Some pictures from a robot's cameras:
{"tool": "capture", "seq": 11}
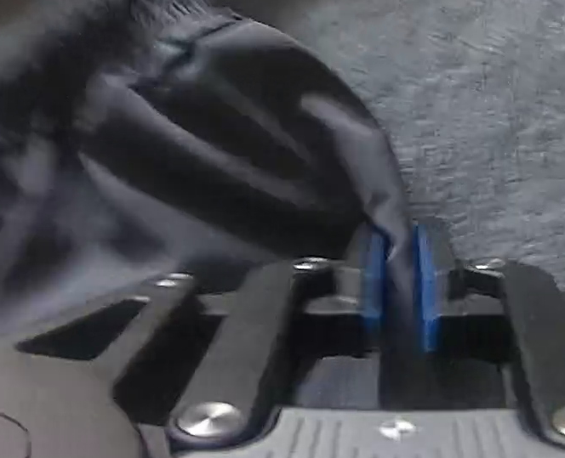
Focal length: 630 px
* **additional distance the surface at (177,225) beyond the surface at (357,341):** 6.1 cm.
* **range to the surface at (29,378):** 7.0 cm.
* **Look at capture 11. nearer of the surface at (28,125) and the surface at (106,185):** The surface at (106,185).
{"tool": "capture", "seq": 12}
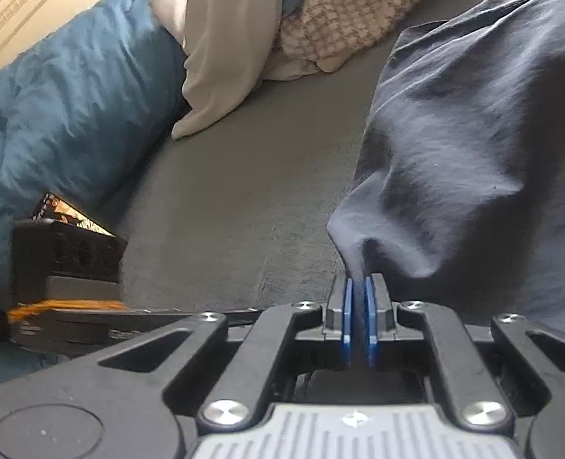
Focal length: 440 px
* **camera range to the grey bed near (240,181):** 45.1 cm.
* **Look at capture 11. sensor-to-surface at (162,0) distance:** 17.0 cm.
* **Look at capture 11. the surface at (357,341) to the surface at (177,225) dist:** 7.3 cm.
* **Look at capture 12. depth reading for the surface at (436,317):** 9.4 cm.
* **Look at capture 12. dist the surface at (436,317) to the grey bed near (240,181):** 37.1 cm.
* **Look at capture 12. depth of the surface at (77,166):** 67.5 cm.
